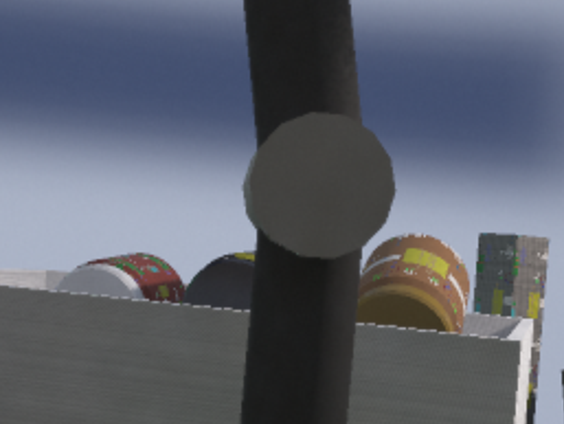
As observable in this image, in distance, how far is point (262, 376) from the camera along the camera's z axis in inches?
17.57

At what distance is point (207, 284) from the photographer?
767 millimetres

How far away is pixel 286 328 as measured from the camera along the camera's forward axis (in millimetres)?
443

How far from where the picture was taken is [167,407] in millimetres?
648

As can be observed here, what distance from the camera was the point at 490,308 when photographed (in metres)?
1.05

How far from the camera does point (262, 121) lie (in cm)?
45.4

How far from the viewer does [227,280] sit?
2.508ft
